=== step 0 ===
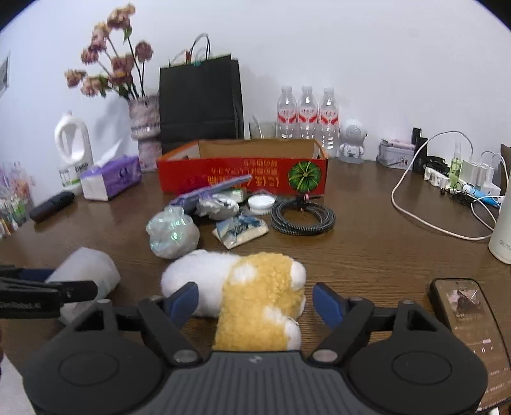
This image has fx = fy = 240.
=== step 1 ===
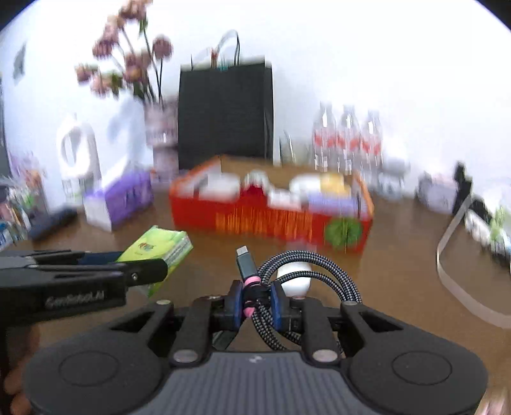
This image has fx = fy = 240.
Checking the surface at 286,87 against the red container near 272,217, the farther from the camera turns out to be the surface at 286,87.
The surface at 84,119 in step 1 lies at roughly 81 cm from the camera.
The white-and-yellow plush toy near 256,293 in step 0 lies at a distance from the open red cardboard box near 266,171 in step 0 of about 32 cm.
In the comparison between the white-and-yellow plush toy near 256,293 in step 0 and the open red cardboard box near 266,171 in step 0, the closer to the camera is the white-and-yellow plush toy.
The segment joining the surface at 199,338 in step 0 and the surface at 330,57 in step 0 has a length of 76 cm.
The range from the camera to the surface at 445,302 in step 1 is 24 cm.
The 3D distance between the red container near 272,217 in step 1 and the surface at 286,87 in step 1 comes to 43 cm.
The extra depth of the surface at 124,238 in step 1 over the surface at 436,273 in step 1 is 8 cm.
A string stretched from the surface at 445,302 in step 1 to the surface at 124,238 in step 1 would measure 51 cm.
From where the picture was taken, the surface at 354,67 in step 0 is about 55 cm away.
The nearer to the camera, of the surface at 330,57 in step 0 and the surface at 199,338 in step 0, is the surface at 199,338 in step 0.
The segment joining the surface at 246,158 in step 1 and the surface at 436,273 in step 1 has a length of 49 cm.
